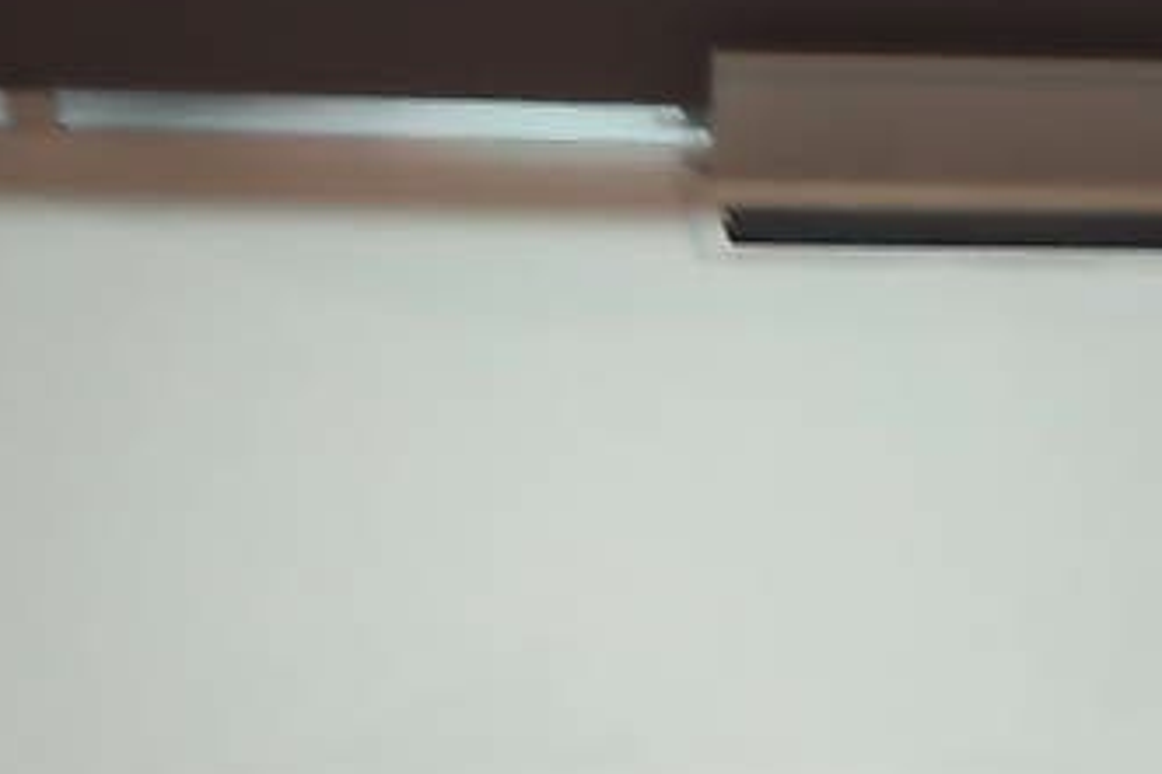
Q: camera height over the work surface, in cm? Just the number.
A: 23.1
